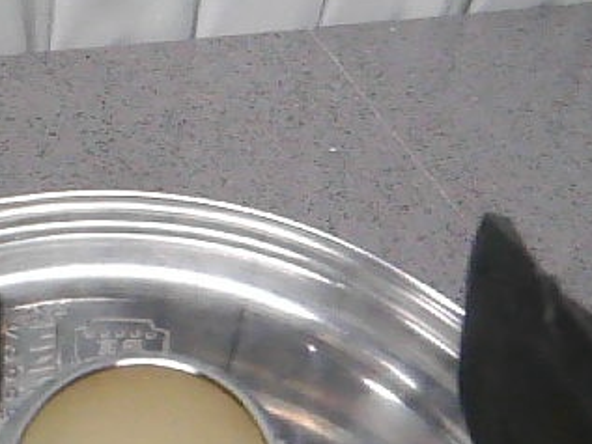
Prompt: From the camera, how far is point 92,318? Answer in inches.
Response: It's about 10in away.

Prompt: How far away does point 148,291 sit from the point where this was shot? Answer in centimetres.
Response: Point 148,291 sits about 26cm away.

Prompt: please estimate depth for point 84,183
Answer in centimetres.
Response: 46cm.

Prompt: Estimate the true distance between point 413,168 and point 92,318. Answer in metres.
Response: Just about 0.30m.

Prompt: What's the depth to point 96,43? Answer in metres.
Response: 0.56m from the camera.

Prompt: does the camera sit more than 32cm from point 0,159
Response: yes

